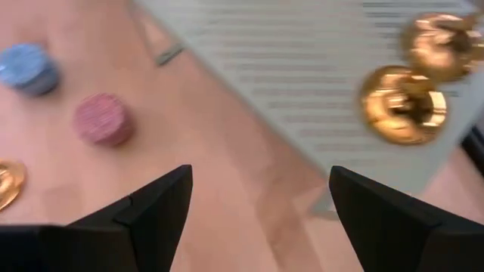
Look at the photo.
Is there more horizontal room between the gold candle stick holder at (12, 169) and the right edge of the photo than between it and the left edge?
Yes.
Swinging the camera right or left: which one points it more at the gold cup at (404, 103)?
Right.
